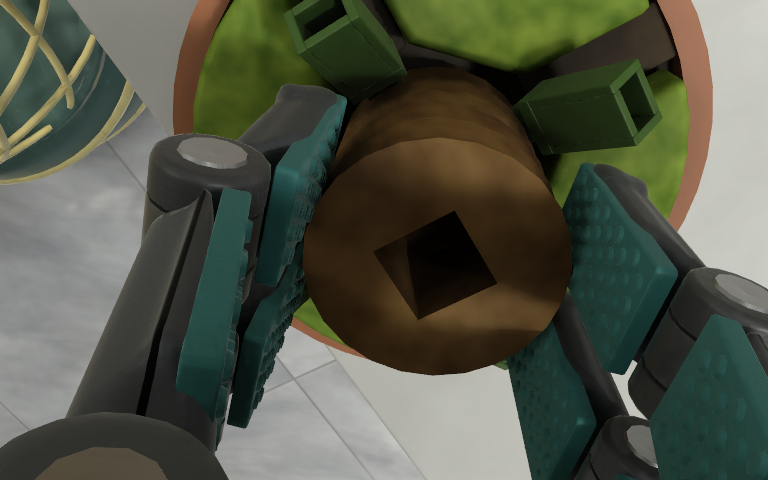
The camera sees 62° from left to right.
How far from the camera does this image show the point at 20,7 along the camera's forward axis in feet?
2.58

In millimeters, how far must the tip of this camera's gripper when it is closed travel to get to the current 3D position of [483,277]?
11

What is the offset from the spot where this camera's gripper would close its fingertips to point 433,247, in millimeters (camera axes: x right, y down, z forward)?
(2, -4, 22)

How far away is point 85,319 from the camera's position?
1.26m

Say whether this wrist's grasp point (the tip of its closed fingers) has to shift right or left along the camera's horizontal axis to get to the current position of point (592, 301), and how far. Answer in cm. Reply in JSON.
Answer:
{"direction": "right", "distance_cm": 2.7}

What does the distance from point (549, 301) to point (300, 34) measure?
0.246 feet

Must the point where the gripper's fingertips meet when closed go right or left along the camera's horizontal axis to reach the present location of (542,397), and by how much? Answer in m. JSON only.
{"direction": "right", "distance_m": 0.021}

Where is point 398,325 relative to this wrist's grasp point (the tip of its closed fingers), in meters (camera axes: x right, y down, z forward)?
(-0.007, 0.011, 0.002)

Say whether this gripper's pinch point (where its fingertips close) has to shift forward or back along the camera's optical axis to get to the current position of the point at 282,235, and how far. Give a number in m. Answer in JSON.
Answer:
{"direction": "back", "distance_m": 0.034}

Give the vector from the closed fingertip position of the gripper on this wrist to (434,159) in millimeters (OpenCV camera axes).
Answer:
(-1, -20, -14)

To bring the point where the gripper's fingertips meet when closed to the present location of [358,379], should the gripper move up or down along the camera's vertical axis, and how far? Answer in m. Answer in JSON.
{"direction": "down", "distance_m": 0.071}

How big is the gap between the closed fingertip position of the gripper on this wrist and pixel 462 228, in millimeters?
23

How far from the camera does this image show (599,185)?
0.12 m

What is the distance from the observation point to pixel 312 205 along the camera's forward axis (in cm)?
12.3

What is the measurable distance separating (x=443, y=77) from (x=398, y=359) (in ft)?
0.24

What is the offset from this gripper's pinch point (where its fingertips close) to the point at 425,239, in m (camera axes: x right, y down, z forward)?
(0.000, -0.006, 0.021)

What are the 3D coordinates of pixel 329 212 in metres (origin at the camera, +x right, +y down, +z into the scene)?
(-0.010, -0.005, 0.121)

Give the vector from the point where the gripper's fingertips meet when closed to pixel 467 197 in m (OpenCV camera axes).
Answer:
(0.006, -0.014, -0.011)

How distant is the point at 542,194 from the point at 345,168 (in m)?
0.04

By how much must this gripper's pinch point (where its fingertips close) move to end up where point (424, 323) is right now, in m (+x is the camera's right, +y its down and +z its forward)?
(-0.001, 0.011, 0.002)
